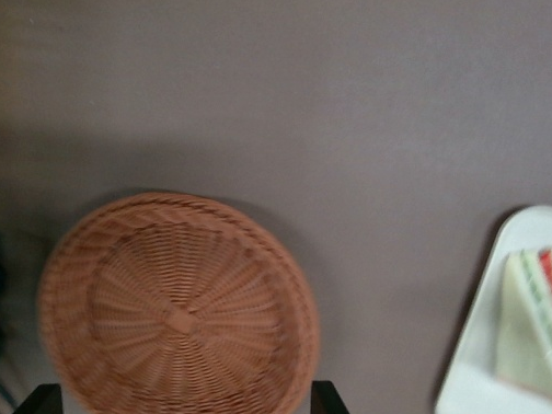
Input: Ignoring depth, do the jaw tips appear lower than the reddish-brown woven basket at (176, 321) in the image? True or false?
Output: true
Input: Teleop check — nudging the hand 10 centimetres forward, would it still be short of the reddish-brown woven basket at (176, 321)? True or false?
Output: true
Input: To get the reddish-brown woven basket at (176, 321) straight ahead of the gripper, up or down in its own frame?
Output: down
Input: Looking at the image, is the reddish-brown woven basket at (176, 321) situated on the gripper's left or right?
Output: left
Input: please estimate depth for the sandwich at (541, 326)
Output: approximately 40.4 centimetres
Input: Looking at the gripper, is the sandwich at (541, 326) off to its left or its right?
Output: right
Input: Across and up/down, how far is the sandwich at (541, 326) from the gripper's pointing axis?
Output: 29.9 centimetres to the right, 6.4 centimetres down
